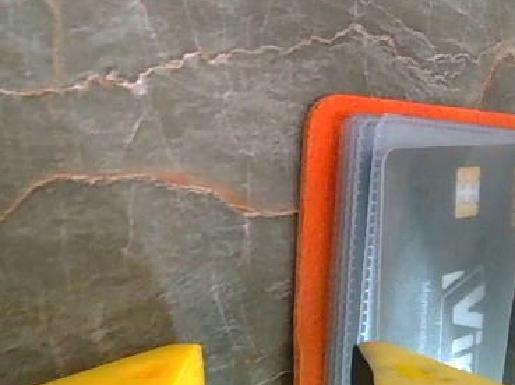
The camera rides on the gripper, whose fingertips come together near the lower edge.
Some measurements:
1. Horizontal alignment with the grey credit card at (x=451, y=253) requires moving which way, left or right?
Right
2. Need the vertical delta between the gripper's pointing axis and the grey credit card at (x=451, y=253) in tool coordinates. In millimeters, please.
5mm up
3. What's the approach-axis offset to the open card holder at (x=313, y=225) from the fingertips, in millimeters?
Approx. 22mm
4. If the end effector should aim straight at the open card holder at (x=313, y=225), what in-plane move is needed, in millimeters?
9mm right, 16mm up
